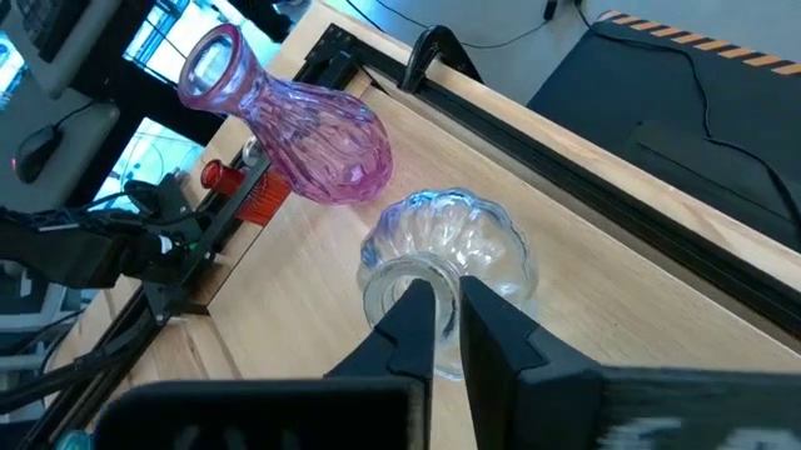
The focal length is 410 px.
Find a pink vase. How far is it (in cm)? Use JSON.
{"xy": [318, 130], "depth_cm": 19.2}
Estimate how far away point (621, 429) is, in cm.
3.6
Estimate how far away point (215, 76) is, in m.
0.157
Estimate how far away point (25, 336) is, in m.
1.348
